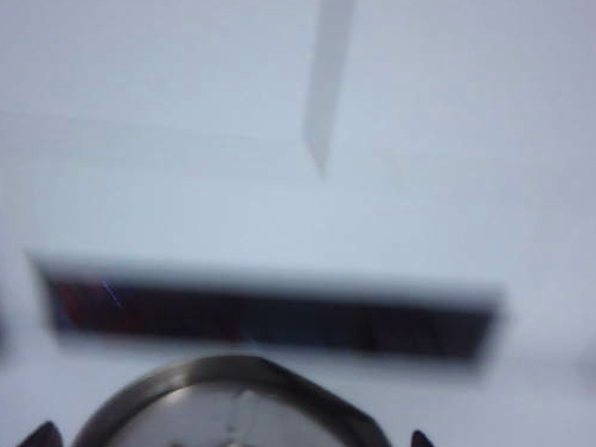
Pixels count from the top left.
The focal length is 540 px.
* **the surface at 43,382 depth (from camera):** 27.2 cm
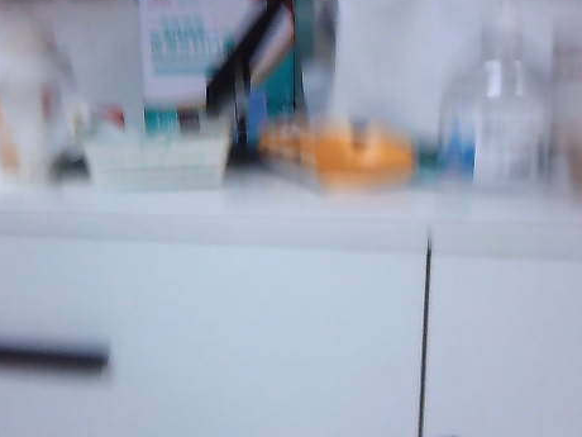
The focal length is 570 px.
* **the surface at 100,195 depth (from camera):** 45.4 cm
